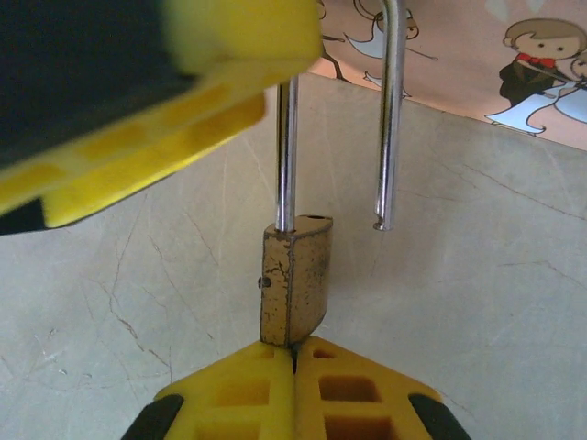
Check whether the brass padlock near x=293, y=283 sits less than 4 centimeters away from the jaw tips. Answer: yes
